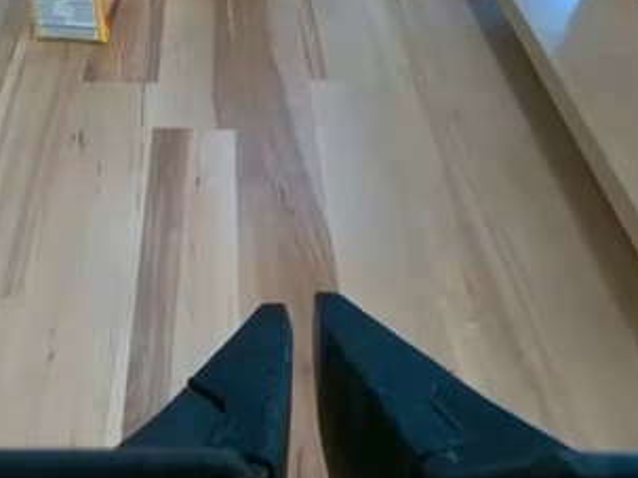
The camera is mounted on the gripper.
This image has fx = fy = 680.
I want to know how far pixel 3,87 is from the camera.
36.7 cm
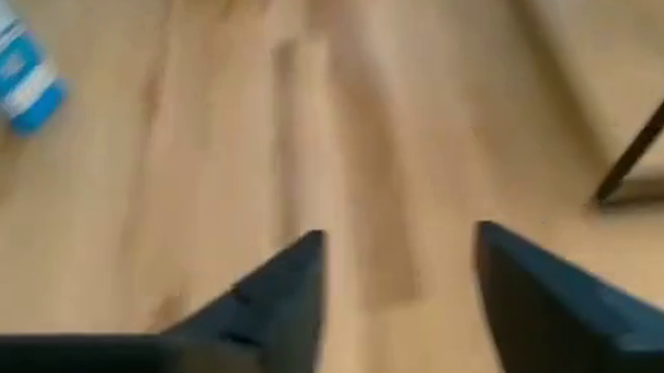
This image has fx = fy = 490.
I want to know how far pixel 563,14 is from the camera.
34.2 cm
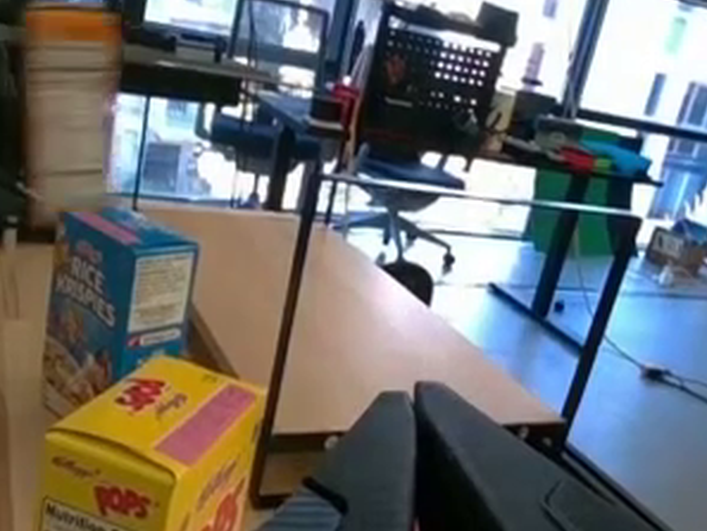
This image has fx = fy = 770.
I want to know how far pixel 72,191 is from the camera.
45.5 cm
